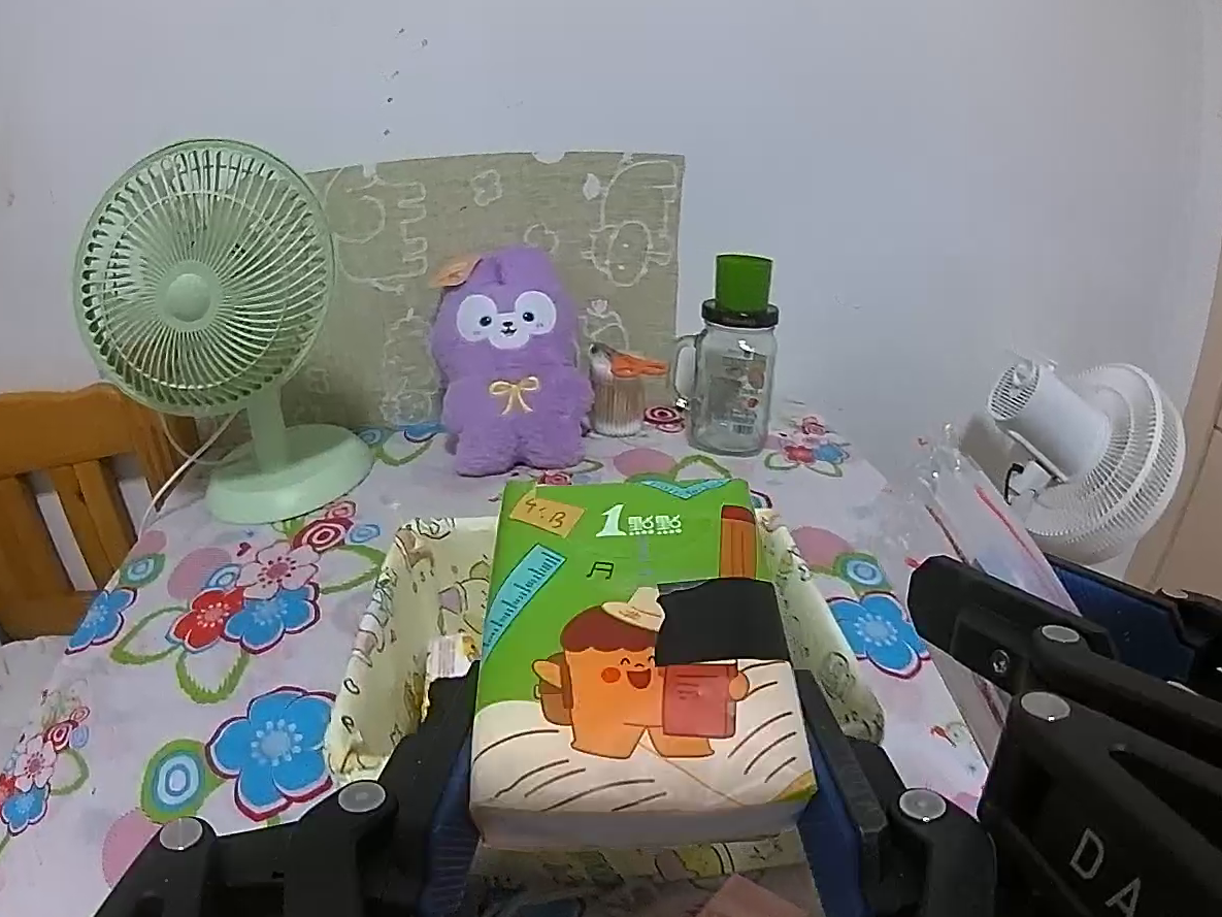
Width of the purple plush rabbit seen at [506, 330] please. Give it in mm. Roughly is fine. Reply in plain English.
Answer:
I'd say 125 mm.
How far away from the viewer does the purple plush rabbit seen at [506, 330] sit (mm)? Roughly is fine. Reply in plain English.
Answer:
That's 552 mm.
How far back from the lens is the green fan seen at [203, 265] (mm)? Roughly is fine. Reply in plain English.
Answer:
About 343 mm from the camera.
